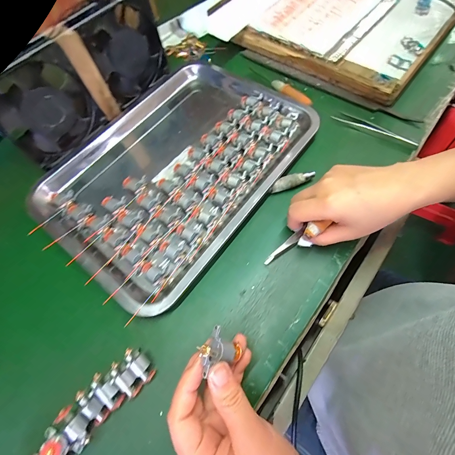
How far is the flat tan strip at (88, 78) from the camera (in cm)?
35.4
